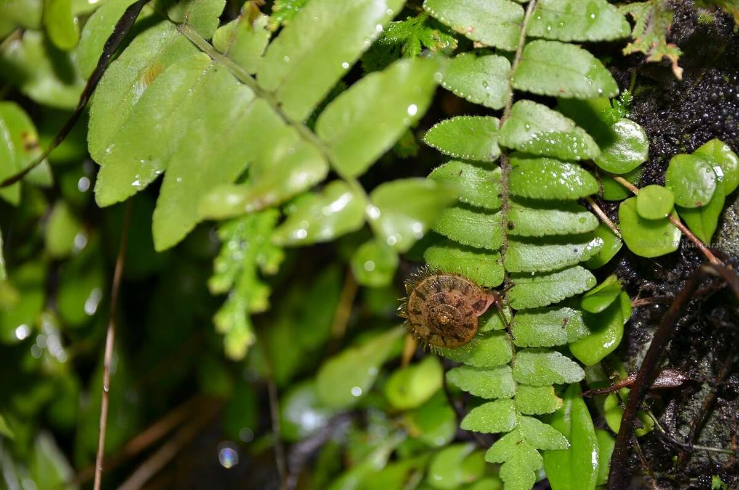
| range delta the twig @ 673,222 minus the sunlit leaf @ 374,113 | 2.5 centimeters |
| line length the green leaf @ 243,276 to the snail shell @ 444,308 | 4.5 centimeters |
| the round green leaf @ 600,334 camera distance | 16.7 centimeters |
| the round green leaf @ 600,334 / the sunlit leaf @ 374,113 distance | 6.9 centimeters |
| the green leaf @ 243,276 depth estimate | 15.2 centimeters |
| distance from the twig @ 673,222 to the spot at 474,240 | 4.2 centimeters |
| distance camera to the snail shell | 16.9 centimeters |
| the spot at 474,240 camera depth | 16.8 centimeters |
